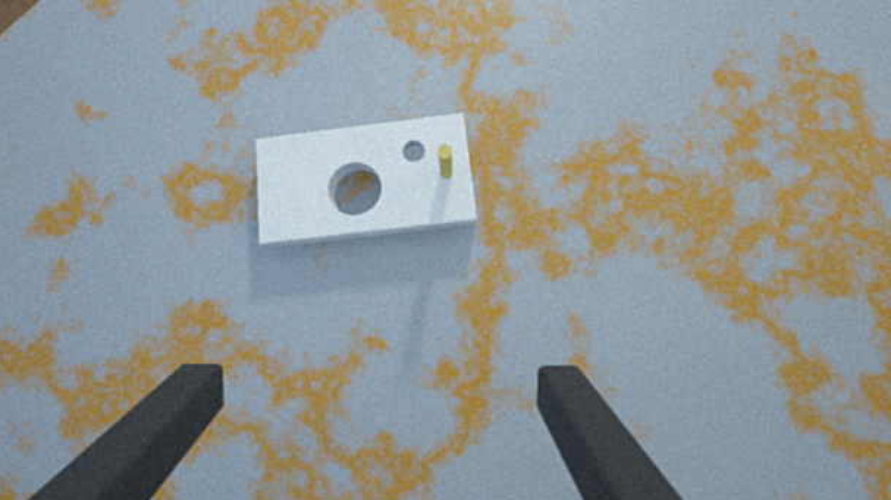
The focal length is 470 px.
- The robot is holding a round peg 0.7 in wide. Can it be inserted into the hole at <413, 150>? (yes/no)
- No.
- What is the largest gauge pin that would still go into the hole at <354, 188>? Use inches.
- Around 0.8 in.
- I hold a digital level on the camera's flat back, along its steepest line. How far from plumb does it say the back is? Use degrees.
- Around 83°.
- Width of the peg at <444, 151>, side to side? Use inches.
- Around 0.2 in.
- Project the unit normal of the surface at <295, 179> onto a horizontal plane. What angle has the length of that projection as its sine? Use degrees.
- Around 0°.
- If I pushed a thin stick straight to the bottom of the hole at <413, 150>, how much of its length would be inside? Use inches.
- Around 0.3 in.
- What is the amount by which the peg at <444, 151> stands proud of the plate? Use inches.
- Around 1.0 in.
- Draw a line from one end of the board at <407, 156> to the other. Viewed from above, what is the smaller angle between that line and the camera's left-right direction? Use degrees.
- Around 6°.
